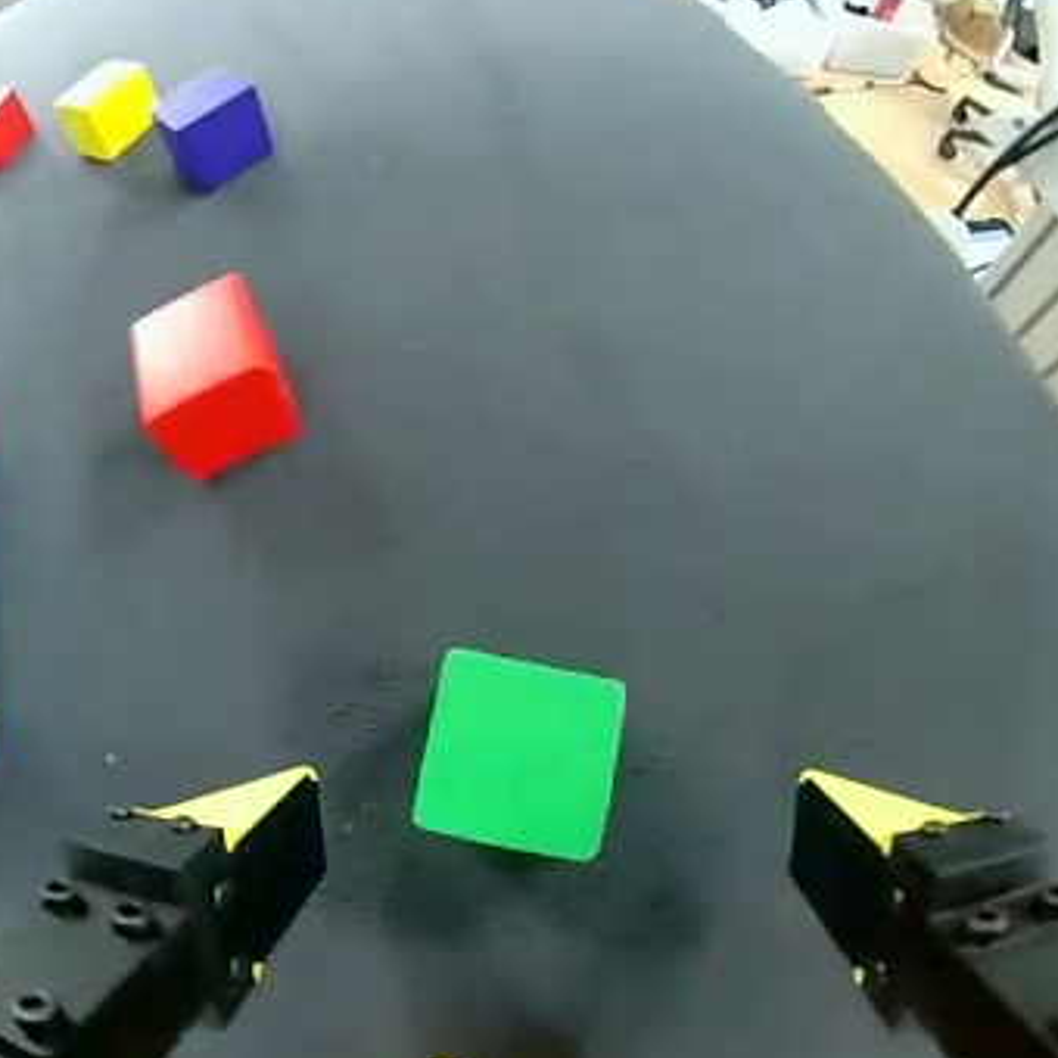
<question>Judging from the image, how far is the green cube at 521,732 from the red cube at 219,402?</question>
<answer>Around 0.091 m</answer>
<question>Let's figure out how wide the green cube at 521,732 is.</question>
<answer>Around 0.030 m</answer>
